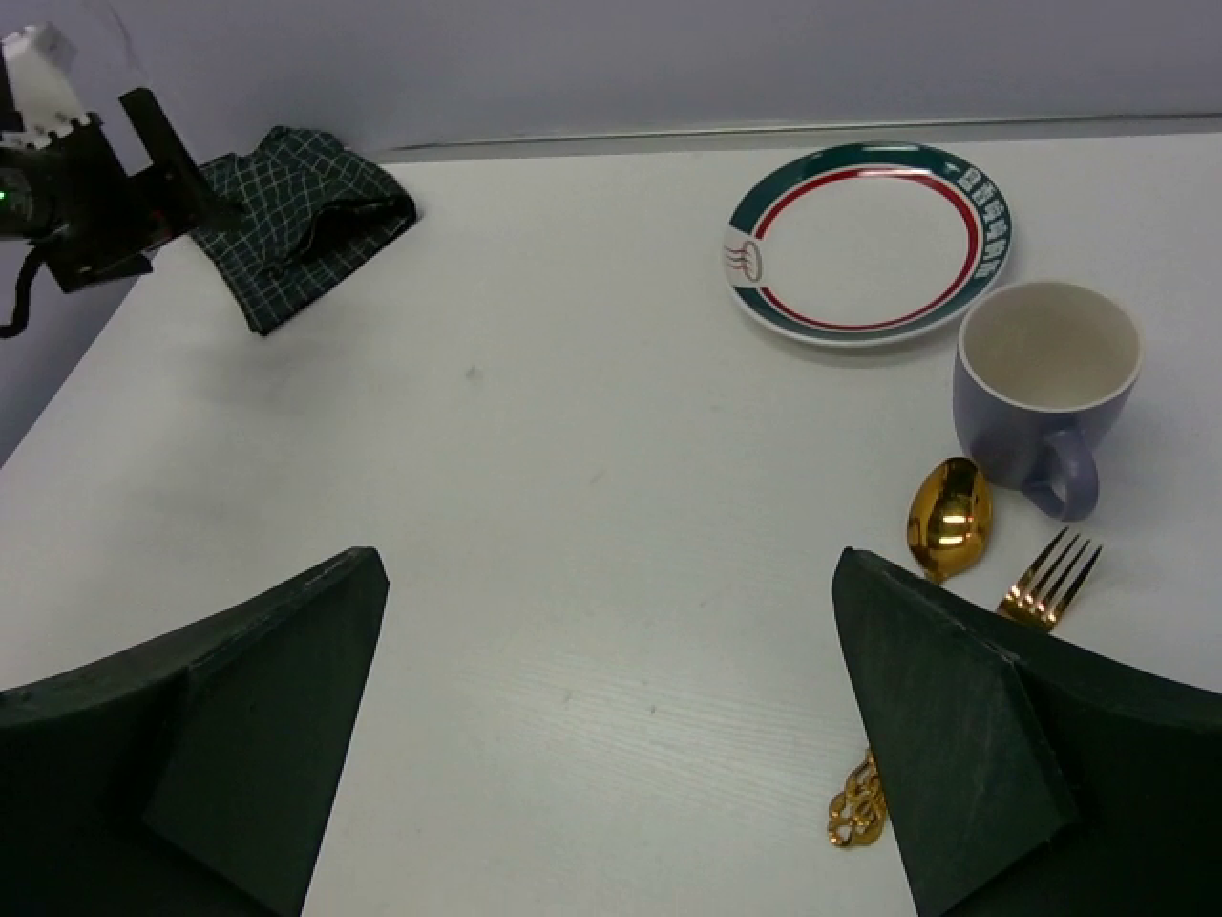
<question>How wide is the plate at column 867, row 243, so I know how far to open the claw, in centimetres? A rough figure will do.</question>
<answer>Just about 20 centimetres.</answer>
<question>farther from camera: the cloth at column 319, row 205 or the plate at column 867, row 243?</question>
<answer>The cloth is more distant.</answer>
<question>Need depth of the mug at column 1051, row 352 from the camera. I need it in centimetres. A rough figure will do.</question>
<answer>Estimated at 39 centimetres.</answer>
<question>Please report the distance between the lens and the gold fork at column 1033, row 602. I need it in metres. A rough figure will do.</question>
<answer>0.39 metres or so.</answer>
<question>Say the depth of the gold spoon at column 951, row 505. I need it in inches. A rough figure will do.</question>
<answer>Estimated at 16 inches.</answer>
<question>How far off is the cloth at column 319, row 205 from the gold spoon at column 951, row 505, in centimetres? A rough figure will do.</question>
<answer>They're about 63 centimetres apart.</answer>
